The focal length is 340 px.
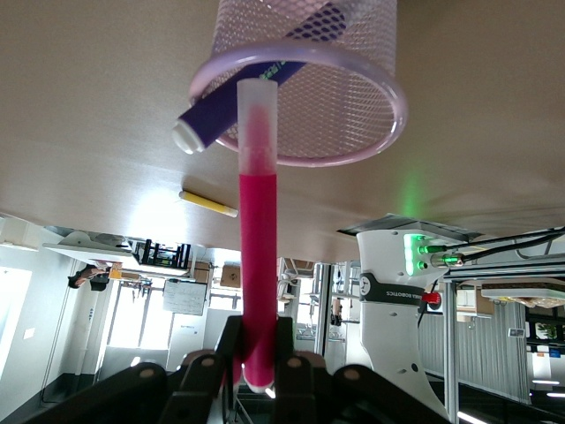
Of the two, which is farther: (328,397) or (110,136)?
(110,136)

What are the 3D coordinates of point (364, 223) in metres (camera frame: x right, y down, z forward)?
(0.160, 0.019, 0.688)

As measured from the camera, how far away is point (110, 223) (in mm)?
1006

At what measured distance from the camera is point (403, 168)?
1.342 feet

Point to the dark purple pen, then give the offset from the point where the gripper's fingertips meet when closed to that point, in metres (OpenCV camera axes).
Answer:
(265,70), offset (0.003, -0.114, -0.035)

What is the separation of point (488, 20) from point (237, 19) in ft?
0.511

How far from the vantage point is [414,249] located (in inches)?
25.52

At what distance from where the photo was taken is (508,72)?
0.235 meters

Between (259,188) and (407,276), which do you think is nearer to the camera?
(259,188)

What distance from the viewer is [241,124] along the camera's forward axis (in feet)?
0.397

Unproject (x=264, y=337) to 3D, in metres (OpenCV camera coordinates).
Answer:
(-0.008, 0.051, 0.139)

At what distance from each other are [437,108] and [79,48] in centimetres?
28.8

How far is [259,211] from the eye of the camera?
128 millimetres

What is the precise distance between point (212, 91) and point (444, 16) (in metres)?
0.155

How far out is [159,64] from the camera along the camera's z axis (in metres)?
0.267

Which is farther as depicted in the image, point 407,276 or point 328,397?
point 407,276

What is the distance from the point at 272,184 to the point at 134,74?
22.1 cm

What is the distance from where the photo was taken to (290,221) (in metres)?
0.737
